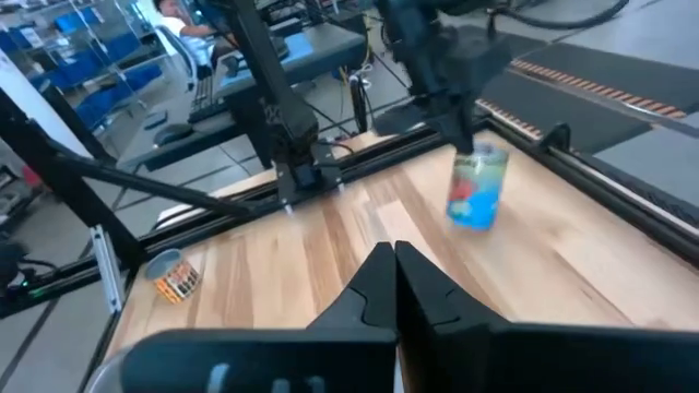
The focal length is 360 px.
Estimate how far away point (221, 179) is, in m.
2.911
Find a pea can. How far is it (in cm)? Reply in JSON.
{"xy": [482, 165], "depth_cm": 43.5}
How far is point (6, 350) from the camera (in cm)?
206.0
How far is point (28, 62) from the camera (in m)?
3.574
